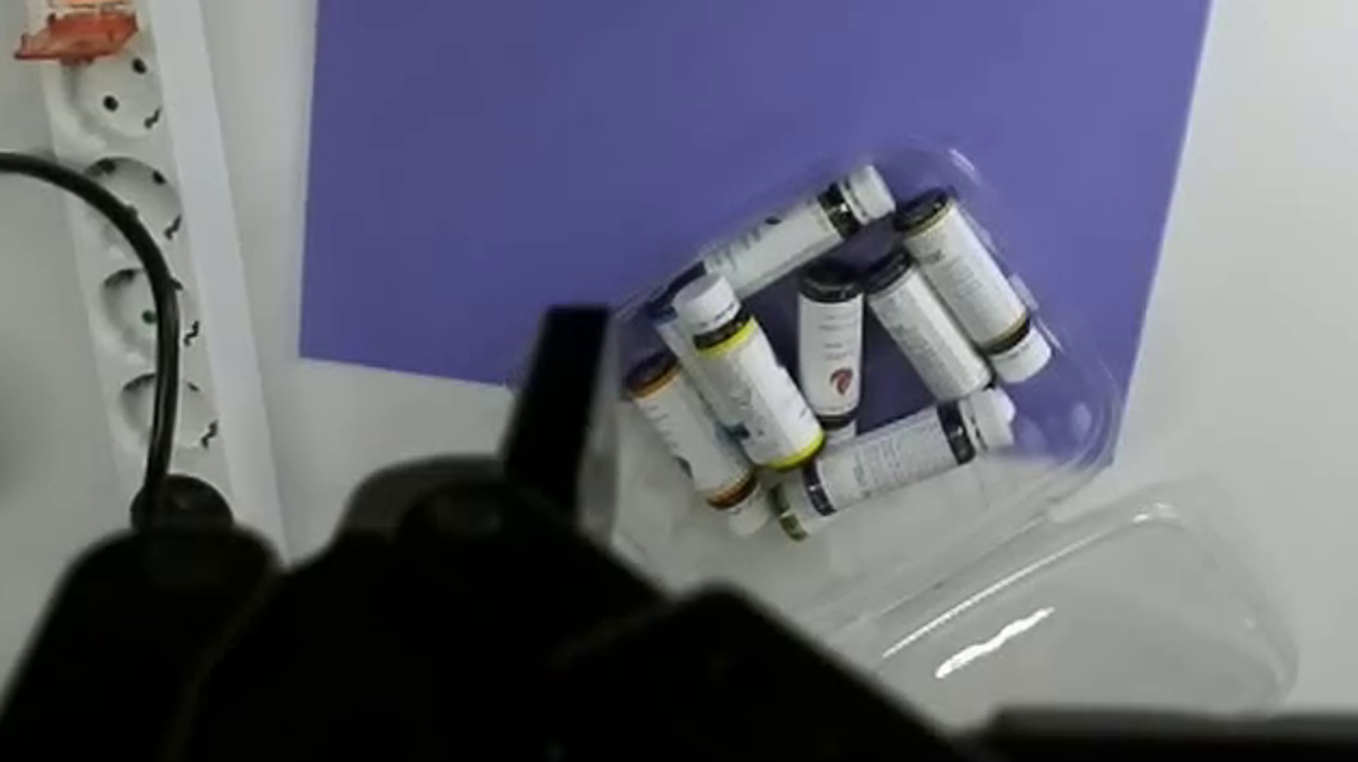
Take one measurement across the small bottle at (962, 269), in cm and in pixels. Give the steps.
True size ~ 8.3 cm
Edges: (912, 199), (1037, 372)
Apparent size = sqrt((1037 - 912)**2 + (372 - 199)**2) = 213 px
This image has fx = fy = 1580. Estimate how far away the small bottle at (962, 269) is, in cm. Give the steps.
Depth = focal length * true size / apparent size = 1580 * 8.3 / 213 = 61.6 cm
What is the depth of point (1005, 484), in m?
0.63
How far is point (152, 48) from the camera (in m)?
0.55
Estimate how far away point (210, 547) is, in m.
0.11
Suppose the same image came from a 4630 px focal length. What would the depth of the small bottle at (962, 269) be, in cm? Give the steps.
Depth = focal length * true size / apparent size = 4630 * 8.3 / 213 = 180.4 cm
